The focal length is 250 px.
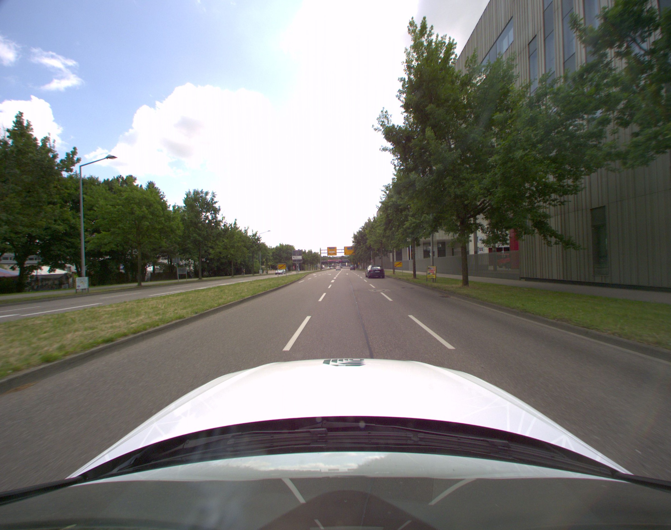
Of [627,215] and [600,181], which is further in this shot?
[600,181]

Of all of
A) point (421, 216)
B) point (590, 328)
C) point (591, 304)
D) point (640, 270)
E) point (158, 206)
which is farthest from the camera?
point (158, 206)

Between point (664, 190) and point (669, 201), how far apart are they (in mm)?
515

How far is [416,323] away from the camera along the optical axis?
6491 mm

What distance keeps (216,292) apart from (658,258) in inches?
766

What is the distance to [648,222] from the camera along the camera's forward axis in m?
10.8

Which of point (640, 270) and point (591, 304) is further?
point (640, 270)

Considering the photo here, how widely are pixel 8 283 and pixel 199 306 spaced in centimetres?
3229

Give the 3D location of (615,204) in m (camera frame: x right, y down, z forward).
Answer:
(13.27, -2.83, 12.11)

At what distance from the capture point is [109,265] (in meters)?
30.3

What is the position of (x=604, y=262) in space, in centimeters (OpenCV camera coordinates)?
(1386, -7, 1318)

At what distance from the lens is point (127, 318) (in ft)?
20.3

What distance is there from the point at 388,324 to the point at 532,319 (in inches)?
150

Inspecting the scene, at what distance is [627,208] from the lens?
11.6 m

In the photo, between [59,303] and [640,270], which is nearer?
[640,270]

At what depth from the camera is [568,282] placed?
14885mm

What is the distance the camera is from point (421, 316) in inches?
284

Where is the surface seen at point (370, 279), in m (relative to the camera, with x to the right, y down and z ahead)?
(2.97, 1.54, 24.65)

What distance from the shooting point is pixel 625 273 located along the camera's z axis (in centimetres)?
1183

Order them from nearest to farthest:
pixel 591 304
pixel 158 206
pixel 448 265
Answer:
1. pixel 591 304
2. pixel 158 206
3. pixel 448 265

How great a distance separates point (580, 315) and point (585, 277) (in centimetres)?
1084

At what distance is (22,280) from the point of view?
25.1m

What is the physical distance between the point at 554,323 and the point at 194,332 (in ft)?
27.3
